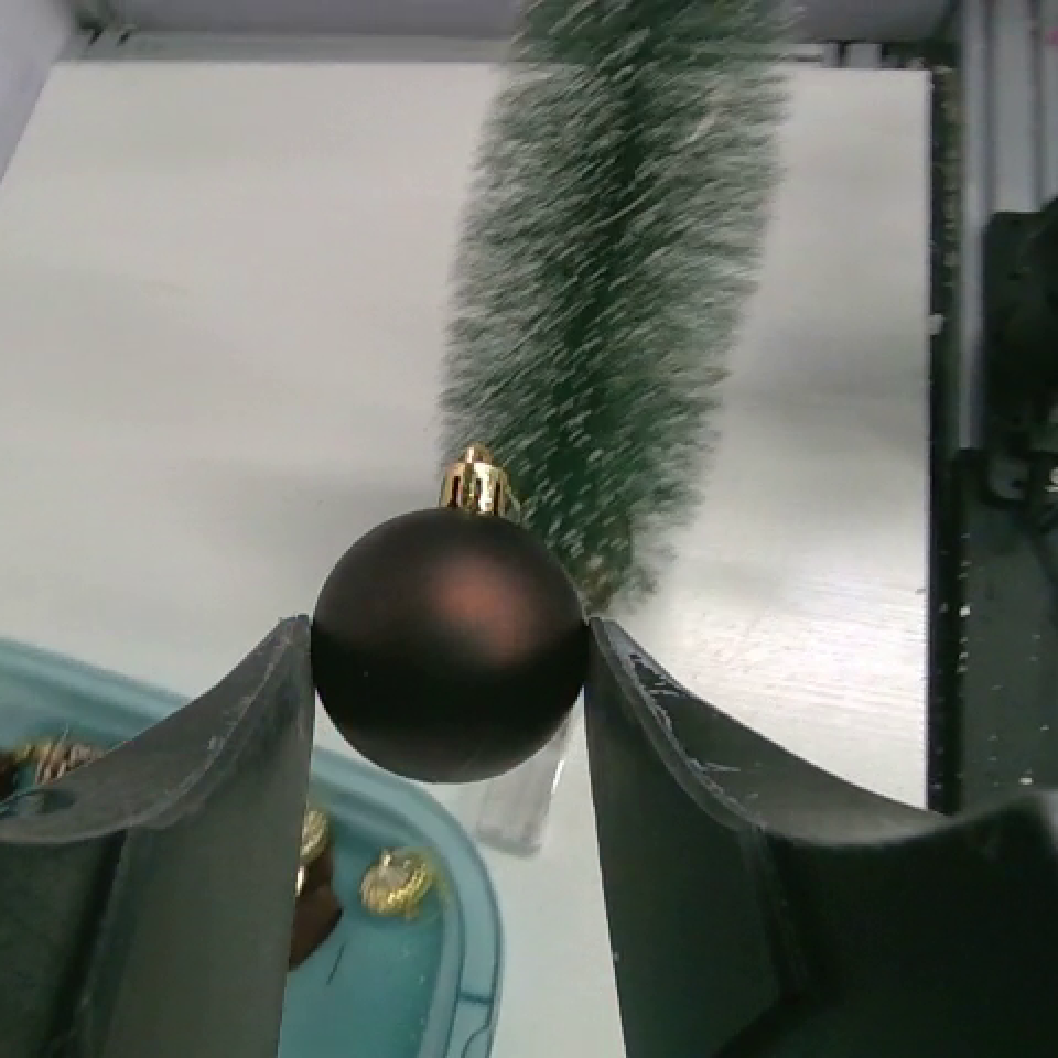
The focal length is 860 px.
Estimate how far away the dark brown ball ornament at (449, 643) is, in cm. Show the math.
True size ≈ 4.4 cm
Edges: (449, 510), (449, 783)
Size in pixels = 783 − 510 = 273 px
Depth = focal length × true size / size in pixels = 860 × 4.4 / 273 = 13.9 cm
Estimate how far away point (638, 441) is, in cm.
33.9
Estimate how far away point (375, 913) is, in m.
0.459
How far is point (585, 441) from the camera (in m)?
0.330
